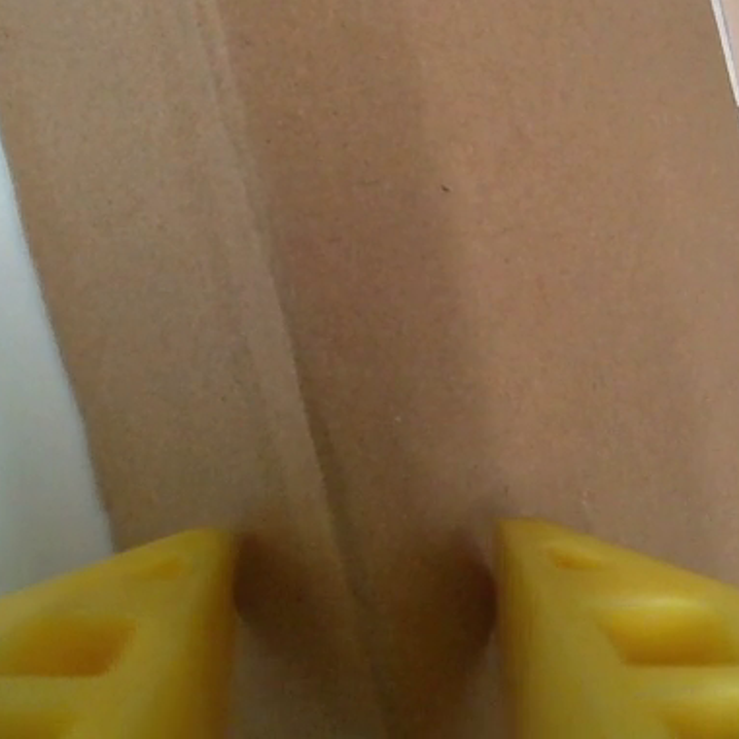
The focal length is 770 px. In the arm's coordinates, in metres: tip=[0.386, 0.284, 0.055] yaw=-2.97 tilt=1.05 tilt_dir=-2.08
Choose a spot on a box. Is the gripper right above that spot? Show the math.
Box: pixel (467, 156)
Spot straight below the gripper: (364, 563)
Gap right in the image ≈ 0.013 m
Gap up in the image ≈ 0.055 m
Image right, in the arm's axes = (cos(yaw), sin(yaw)) = (cos(-2.97), sin(-2.97)) = (-0.985, -0.171)
Image up, in the arm's axes = (-sin(yaw), cos(yaw)) = (0.171, -0.985)
Move = gap right × image right + gap up × image up = 0.013 × (-0.985, -0.171) + 0.055 × (0.171, -0.985) = (-0.003, -0.056) m
New position = tip + move = (0.386, 0.284) + (-0.003, -0.056) = (0.383, 0.228) m
Distance to move = √((-0.003)² + (-0.056)²) = 0.056 m
Lined up (within 0.02 m)? 0.056 ≥ 0.02, so no
